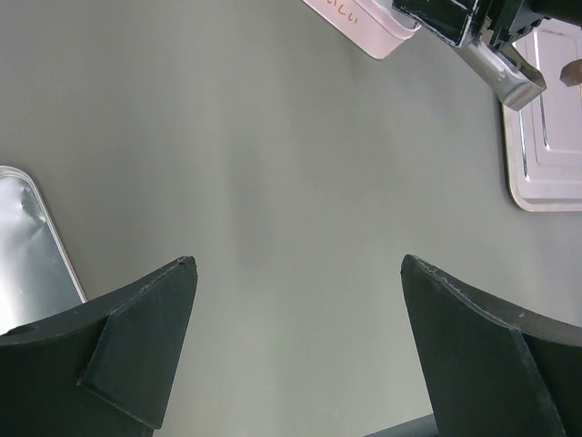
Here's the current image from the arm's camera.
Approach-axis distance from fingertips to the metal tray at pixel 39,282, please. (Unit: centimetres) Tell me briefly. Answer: Still 5.4 cm.
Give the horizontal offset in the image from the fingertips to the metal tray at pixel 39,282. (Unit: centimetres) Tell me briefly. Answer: 20.0 cm left, approximately.
